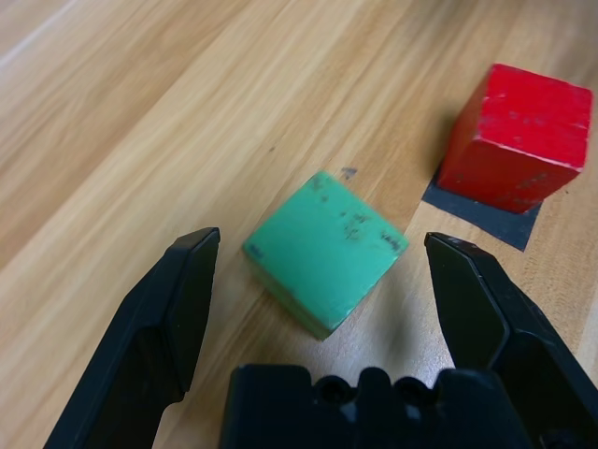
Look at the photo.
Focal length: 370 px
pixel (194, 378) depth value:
6 inches
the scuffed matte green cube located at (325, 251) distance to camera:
5 inches
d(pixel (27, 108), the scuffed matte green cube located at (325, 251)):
7 inches
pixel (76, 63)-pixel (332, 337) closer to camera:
pixel (332, 337)
